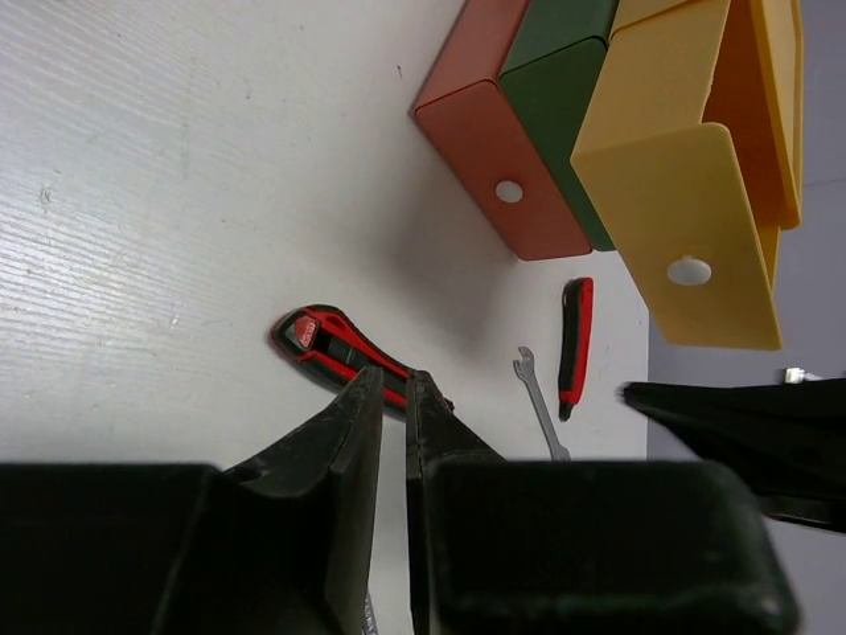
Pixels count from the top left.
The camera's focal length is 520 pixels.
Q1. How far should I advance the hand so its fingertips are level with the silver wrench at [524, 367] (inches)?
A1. 7.9 inches

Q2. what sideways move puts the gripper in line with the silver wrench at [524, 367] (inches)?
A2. 4.3 inches right

